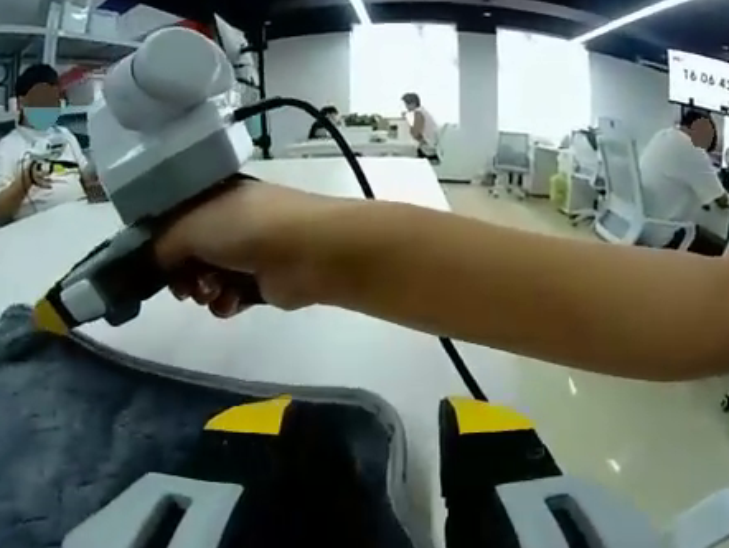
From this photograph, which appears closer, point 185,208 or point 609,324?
point 609,324

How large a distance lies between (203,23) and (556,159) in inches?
204.52

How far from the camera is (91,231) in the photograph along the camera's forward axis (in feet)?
1.638

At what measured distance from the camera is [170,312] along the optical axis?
258mm

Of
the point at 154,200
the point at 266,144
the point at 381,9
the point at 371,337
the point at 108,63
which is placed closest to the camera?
the point at 154,200

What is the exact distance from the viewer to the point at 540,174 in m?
4.183

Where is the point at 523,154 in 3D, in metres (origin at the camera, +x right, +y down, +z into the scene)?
(2.355, -1.724, 4.547)

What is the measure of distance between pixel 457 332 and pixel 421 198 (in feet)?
1.738

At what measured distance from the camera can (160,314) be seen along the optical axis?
255 millimetres

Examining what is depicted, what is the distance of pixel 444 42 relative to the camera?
451.2 cm

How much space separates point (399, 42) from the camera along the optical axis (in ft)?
15.036

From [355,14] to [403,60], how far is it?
3.513 feet

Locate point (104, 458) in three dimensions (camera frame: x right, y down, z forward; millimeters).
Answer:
(-122, 90, 114)

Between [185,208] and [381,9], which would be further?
[381,9]

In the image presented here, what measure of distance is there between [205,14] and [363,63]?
2.573m

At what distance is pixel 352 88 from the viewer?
489.9 centimetres

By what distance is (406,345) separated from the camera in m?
0.222

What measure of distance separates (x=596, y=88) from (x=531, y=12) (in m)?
1.798

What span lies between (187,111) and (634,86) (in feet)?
23.919

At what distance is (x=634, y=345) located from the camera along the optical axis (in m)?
0.109

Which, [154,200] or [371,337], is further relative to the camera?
[371,337]

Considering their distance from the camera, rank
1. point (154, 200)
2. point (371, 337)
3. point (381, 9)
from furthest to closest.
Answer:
point (381, 9)
point (371, 337)
point (154, 200)

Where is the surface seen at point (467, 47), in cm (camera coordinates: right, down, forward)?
(165.1, -355.2, 450.3)
